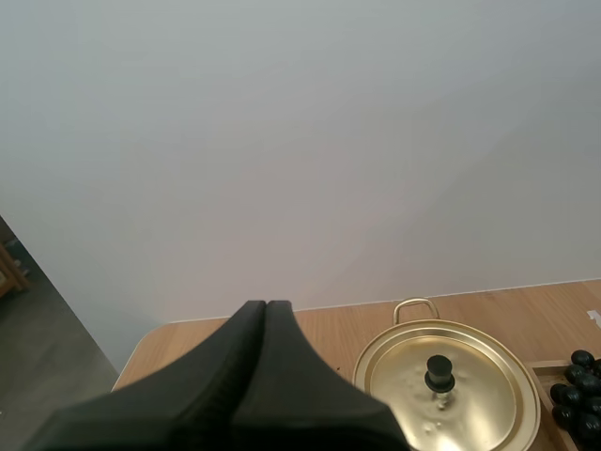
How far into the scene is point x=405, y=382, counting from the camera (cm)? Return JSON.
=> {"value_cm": 36.3}
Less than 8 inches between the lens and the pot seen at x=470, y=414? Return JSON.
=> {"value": false}
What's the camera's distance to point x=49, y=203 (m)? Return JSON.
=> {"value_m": 0.509}
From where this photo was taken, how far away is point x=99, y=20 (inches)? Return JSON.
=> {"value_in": 15.4}
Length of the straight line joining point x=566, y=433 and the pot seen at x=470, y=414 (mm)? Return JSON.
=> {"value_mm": 101}
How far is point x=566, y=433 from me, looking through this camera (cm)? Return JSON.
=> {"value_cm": 34.0}
